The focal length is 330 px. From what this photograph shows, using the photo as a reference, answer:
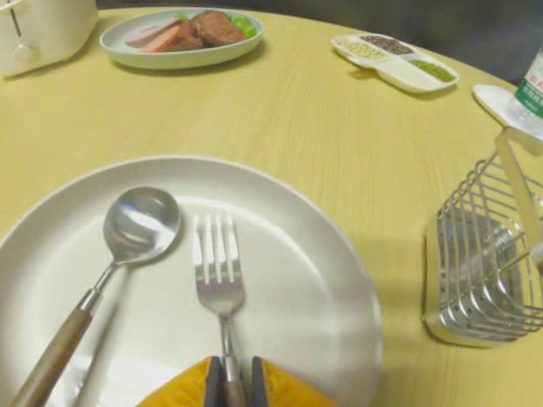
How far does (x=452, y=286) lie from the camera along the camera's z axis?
167 millimetres

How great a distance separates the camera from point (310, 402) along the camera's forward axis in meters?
0.098

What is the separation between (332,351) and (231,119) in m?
0.225

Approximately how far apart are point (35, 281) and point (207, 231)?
0.353 feet

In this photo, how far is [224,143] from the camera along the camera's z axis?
26.1cm

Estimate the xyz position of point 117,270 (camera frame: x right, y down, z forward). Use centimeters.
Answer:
(-8.1, 4.0, 16.0)

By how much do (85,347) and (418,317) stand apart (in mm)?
193

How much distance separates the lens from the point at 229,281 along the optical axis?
0.564 ft

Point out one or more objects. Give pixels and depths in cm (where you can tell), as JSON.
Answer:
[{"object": "divided tray", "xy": [396, 60], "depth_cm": 39.8}, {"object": "wire cutlery holder", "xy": [508, 265]}, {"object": "table", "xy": [247, 117], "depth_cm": 28.9}, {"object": "toaster", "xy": [35, 15], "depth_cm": 26.2}, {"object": "plate", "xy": [299, 301], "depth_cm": 17.1}, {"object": "spoon", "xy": [142, 225], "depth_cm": 17.8}]

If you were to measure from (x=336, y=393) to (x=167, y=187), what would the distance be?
165mm

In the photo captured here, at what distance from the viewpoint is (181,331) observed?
0.157 m

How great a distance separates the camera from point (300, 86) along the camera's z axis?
1.108ft

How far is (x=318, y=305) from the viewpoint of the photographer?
0.169 m

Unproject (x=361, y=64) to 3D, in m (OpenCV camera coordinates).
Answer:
(0.111, -0.193, 0.365)

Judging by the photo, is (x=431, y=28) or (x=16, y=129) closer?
(x=16, y=129)

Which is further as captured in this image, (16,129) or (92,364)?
(16,129)

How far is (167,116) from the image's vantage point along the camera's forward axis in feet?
0.917

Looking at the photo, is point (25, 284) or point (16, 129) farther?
point (16, 129)
